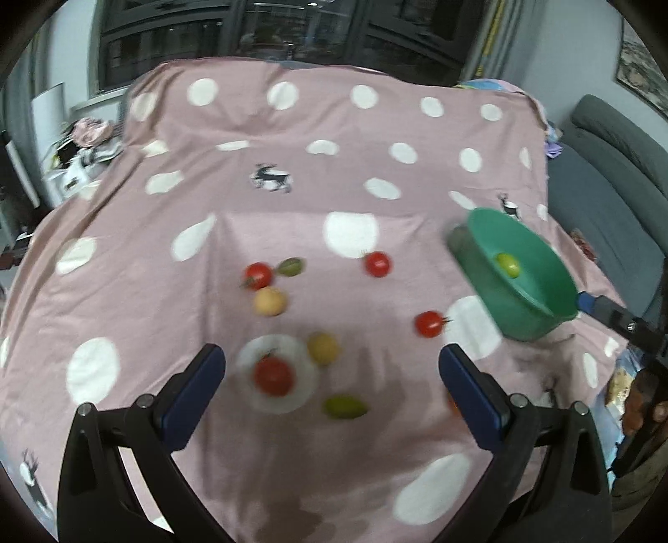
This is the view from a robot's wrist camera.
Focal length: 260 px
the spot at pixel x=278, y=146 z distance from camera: 503 millimeters.
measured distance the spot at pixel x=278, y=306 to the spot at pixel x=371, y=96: 585 millimeters.
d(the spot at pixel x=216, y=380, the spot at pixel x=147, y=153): 545 millimeters.
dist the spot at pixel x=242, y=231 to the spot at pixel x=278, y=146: 328 millimeters.
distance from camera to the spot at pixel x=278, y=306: 221 millimeters.
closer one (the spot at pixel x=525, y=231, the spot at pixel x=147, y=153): The spot at pixel x=525, y=231.
